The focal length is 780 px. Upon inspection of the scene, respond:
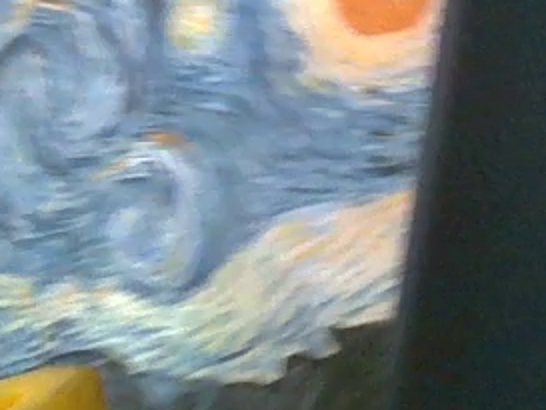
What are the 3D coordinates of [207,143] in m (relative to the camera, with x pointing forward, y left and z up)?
(0.129, 0.010, 0.010)

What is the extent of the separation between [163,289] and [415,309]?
4.7 centimetres

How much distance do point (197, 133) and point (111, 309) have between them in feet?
0.112

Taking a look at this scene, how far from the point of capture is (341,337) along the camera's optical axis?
108mm

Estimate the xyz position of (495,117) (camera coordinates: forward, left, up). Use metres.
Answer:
(0.109, -0.032, 0.012)

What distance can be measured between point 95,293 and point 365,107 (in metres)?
0.063

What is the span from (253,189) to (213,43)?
27mm

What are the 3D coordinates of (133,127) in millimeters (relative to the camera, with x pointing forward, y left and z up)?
(142, 24, 14)

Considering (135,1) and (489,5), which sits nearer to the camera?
(489,5)

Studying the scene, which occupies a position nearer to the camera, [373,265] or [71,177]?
[373,265]

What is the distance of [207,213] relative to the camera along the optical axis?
0.418ft

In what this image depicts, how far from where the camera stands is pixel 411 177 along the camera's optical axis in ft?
0.335

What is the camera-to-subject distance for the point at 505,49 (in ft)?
0.354

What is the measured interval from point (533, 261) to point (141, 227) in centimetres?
6.5

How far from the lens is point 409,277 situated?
0.102 meters

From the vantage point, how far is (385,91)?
106 mm

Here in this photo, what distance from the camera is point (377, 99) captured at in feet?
0.349

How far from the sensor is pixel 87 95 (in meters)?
0.152

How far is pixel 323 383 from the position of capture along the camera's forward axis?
0.109m

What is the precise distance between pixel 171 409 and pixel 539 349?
0.198 feet
